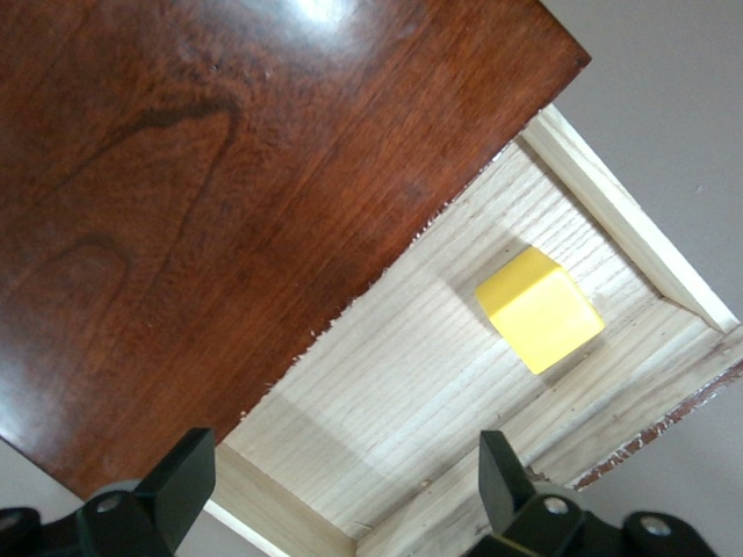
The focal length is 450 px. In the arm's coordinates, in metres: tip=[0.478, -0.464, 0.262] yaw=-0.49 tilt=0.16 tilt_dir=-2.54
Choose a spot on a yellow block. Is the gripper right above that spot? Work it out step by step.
Yellow block: pixel (532, 301)
Going straight down, the gripper lands at: (376, 323)
Offset right in the image ~ 0.092 m
Offset up in the image ~ 0.030 m
Image right, in the arm's axes = (cos(yaw), sin(yaw)) = (cos(-0.49), sin(-0.49)) = (0.882, -0.471)
Image up, in the arm's axes = (-sin(yaw), cos(yaw)) = (0.471, 0.882)
Move = offset right * image right + offset up * image up = 0.092 * (0.882, -0.471) + 0.030 * (0.471, 0.882) = (0.095, -0.017) m
Goal = tip + move = (0.478, -0.464) + (0.095, -0.017) = (0.573, -0.481) m
Distance to move = sqrt(0.095**2 + (-0.017)**2) = 0.097 m
Lined up (within 0.02 m)? 0.097 >= 0.02, so no
